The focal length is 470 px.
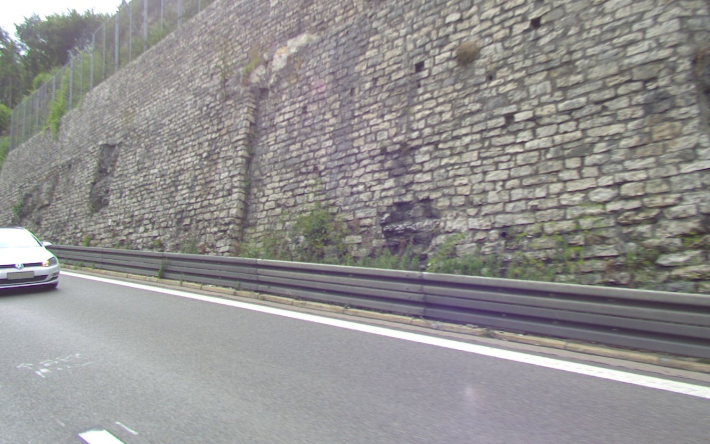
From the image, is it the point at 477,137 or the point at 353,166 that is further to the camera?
the point at 353,166

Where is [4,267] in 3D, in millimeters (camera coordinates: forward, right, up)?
(11299, -8372, -1059)

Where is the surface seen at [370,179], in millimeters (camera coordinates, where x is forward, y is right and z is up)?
(9232, 306, 814)

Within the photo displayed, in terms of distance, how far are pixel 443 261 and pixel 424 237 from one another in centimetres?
101

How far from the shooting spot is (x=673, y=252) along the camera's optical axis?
18.8 feet

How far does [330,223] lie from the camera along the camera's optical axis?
31.7 feet

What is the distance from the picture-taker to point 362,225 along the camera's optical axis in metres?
9.13

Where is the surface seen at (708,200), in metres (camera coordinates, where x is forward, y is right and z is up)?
(5.59, 4.24, 0.26)

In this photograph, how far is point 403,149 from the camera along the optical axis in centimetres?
891

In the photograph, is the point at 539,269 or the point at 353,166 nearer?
the point at 539,269

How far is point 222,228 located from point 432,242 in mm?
5821

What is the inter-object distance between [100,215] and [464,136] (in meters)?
14.3

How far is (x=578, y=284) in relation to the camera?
5438 millimetres

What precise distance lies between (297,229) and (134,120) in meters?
12.1

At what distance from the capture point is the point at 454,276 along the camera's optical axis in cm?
658

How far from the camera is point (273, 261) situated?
30.0ft

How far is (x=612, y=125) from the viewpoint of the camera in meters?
6.50

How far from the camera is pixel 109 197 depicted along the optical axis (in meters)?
16.9

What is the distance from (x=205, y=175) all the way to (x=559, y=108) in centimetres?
909

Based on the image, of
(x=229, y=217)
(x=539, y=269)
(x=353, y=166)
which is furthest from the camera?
(x=229, y=217)

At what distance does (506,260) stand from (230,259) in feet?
19.2

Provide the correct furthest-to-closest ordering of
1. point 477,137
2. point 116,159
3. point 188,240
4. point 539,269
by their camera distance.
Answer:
1. point 116,159
2. point 188,240
3. point 477,137
4. point 539,269

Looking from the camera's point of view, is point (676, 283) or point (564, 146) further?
point (564, 146)
